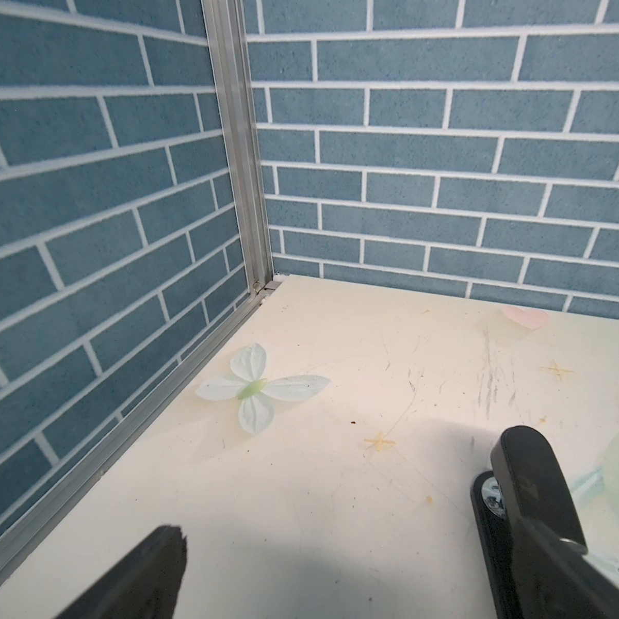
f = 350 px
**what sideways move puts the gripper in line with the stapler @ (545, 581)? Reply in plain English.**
4.3 cm right.

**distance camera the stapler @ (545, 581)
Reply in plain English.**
7.6 cm.

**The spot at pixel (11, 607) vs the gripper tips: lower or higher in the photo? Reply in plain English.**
In the photo, the spot at pixel (11, 607) appears lower than the gripper tips.

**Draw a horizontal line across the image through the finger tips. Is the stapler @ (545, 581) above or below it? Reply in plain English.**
In the image, the stapler @ (545, 581) is below the finger tips.

